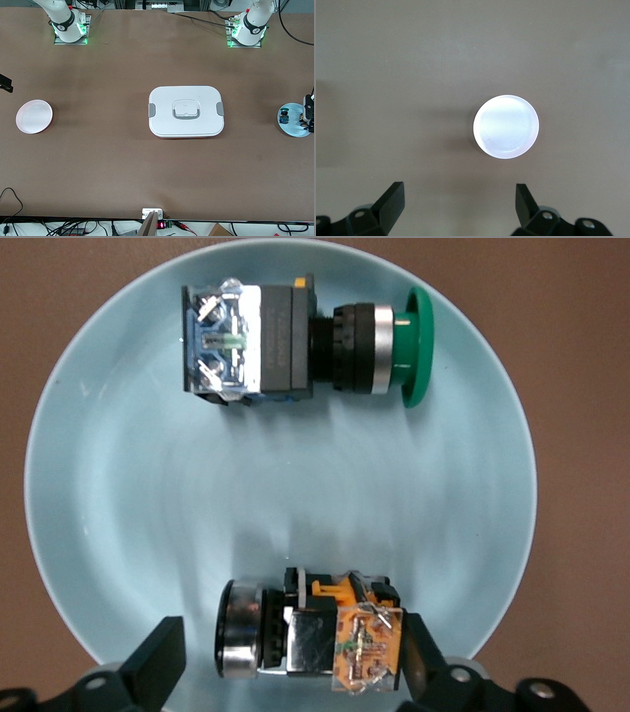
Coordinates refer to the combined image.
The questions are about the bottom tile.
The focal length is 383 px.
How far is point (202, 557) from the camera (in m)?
0.158
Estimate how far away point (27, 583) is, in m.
0.161
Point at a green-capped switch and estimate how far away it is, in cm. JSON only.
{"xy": [296, 343], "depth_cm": 11.8}
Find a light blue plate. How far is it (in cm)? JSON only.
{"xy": [128, 504], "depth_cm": 15.4}
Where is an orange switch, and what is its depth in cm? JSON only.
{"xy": [310, 637], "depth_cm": 13.5}
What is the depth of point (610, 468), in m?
0.155
